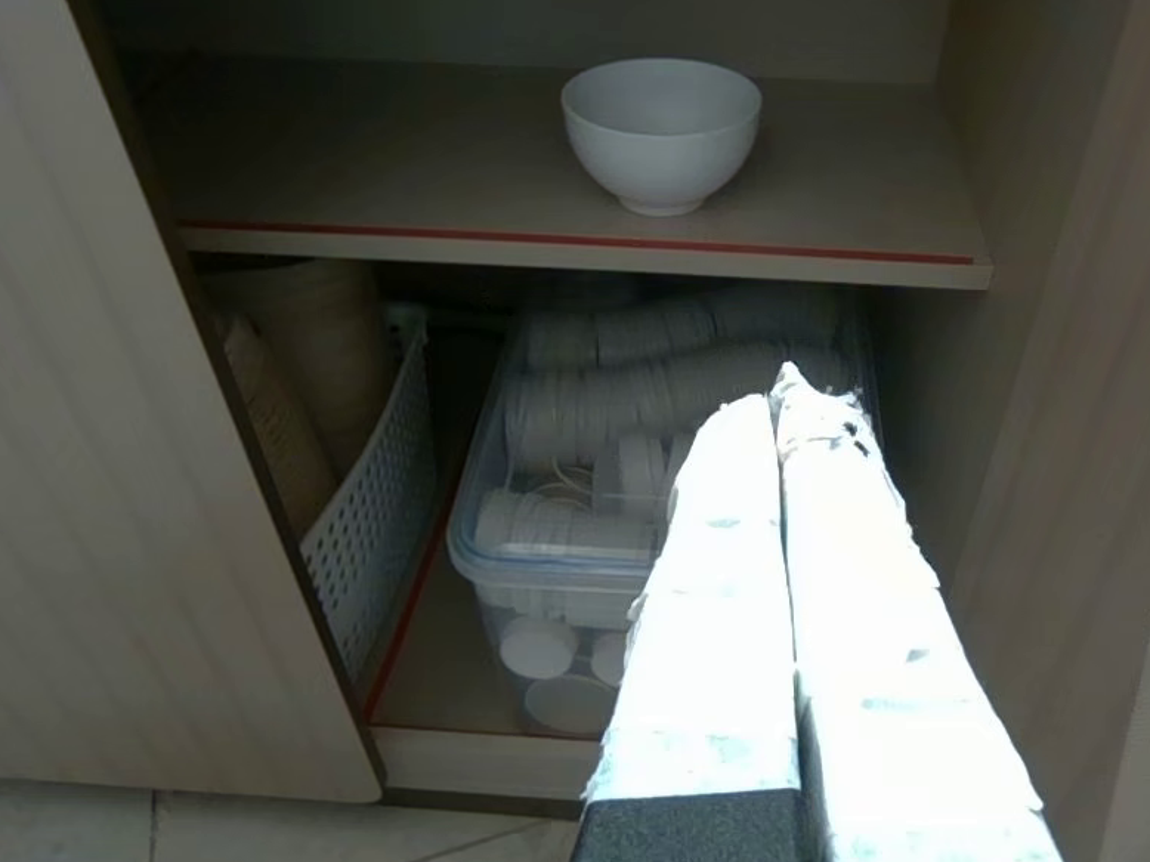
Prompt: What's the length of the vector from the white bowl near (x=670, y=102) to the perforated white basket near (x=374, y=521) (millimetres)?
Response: 415 mm

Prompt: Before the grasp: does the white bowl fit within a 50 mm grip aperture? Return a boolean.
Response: false

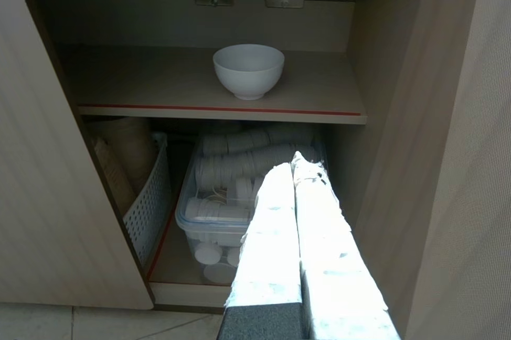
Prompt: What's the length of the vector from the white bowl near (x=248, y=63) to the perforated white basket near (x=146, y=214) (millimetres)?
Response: 406 mm

